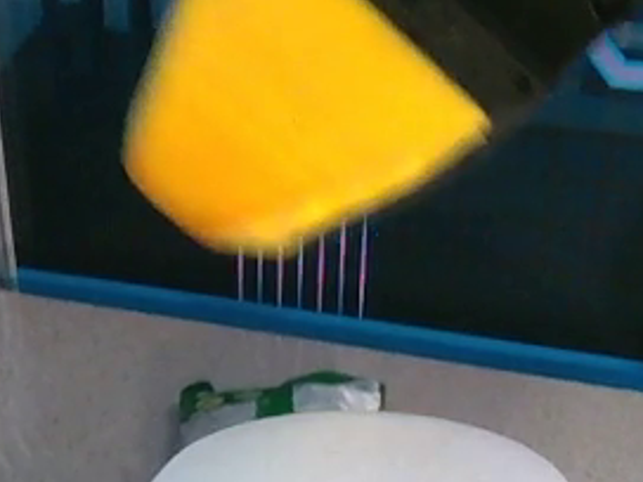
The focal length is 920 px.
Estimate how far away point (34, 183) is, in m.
0.832
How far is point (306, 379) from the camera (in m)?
0.582
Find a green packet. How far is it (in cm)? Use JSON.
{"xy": [211, 409], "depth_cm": 55.8}
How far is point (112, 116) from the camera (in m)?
0.782
